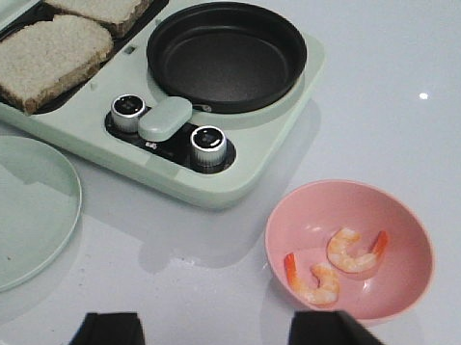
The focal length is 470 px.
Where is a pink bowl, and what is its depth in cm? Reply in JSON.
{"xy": [301, 225], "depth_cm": 43.2}
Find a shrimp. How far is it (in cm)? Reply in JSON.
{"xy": [325, 294], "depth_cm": 40.9}
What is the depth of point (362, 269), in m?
0.42
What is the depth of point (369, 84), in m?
0.58
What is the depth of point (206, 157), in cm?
41.9
